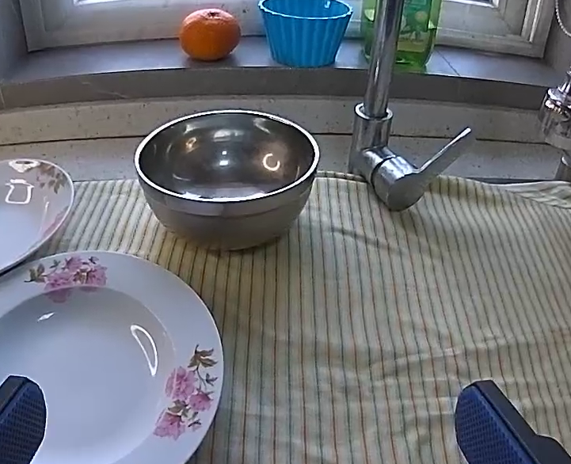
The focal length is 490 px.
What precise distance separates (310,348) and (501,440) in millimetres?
248

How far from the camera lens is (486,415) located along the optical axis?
0.096 m

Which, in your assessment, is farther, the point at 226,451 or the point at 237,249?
the point at 237,249

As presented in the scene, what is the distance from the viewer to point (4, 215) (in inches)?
16.42

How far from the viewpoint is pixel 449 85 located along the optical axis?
0.590 metres

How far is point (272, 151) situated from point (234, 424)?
23.1 centimetres

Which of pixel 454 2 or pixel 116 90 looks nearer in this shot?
pixel 116 90

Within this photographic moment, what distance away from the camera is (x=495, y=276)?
15.46 inches

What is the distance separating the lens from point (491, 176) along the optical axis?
0.565 meters

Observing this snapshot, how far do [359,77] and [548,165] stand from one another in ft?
0.933

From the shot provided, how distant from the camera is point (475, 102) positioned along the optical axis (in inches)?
23.89

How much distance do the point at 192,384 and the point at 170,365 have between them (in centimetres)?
2.3

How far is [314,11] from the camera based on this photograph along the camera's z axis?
59.4cm

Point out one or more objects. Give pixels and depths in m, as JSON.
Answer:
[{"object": "large steel bowl", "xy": [226, 174], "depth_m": 0.423}, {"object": "faucet", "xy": [382, 53], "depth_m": 0.402}]

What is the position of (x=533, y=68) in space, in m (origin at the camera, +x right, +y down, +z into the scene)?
(0.377, -0.245, 0.642)

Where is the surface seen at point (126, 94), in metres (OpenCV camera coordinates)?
(-0.195, -0.171, 0.567)

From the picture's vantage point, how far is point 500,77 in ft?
1.977

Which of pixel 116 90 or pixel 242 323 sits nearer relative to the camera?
pixel 242 323
